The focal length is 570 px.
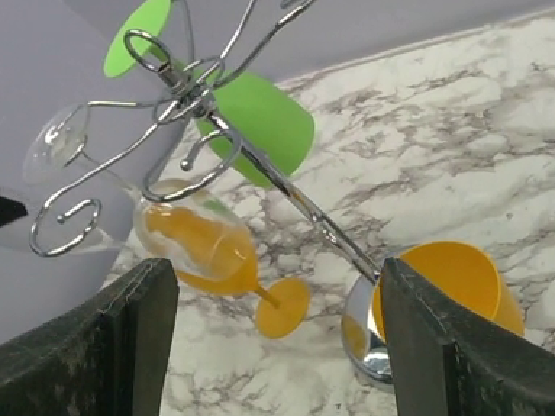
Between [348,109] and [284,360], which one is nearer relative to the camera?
[284,360]

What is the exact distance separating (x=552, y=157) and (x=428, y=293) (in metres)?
0.501

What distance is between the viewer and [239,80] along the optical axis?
0.463 metres

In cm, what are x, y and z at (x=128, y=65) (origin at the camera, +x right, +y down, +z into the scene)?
(-10.7, -10.2, 40.8)

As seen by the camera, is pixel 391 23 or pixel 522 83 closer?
pixel 522 83

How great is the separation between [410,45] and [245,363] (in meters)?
0.486

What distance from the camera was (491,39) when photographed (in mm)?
698

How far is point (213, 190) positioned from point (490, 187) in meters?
0.448

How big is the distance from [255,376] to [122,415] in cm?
53.4

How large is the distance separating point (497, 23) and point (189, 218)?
1.573 ft

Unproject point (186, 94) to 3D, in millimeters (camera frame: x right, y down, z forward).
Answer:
(-55, -68, 342)

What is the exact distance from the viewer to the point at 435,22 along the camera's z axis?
29.76 inches

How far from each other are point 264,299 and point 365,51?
412 millimetres

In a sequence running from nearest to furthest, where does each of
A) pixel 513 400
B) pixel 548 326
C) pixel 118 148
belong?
pixel 513 400 → pixel 548 326 → pixel 118 148

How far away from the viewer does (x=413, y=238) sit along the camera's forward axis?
595mm

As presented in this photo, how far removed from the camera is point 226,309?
71.1 cm

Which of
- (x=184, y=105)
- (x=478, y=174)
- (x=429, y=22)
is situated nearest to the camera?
(x=184, y=105)

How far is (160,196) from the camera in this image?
450mm

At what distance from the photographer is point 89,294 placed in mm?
961

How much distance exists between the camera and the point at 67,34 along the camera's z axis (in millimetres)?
973

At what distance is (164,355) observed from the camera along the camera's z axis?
13.7 cm

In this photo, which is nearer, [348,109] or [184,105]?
[184,105]

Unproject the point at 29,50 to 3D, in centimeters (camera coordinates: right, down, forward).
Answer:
(-39.9, -25.5, 91.9)
